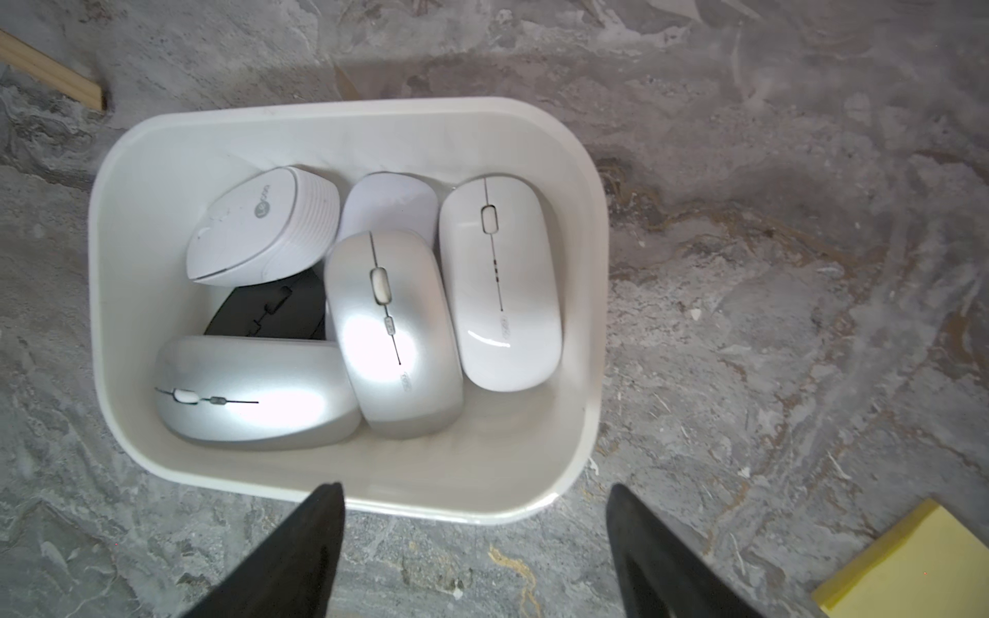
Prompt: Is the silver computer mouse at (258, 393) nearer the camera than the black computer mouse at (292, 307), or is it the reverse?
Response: silver computer mouse

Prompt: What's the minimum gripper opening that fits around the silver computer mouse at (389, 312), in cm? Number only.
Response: 5.5

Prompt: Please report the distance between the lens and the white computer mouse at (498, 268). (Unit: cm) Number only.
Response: 17.6

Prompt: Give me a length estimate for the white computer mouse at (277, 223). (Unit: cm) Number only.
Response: 9.4

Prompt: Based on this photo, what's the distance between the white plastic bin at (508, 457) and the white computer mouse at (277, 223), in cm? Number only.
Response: 16.1

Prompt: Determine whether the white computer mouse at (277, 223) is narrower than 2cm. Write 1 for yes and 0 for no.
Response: 0

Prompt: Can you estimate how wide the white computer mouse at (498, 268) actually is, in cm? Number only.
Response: 5.6

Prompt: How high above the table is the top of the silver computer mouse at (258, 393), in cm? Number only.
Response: 6.1

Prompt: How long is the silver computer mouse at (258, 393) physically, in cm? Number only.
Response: 10.1

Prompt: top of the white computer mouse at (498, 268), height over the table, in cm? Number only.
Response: 3.3

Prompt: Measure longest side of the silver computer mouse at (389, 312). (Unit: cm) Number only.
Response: 10.3

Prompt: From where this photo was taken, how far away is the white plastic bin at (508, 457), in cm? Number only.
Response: 17.0

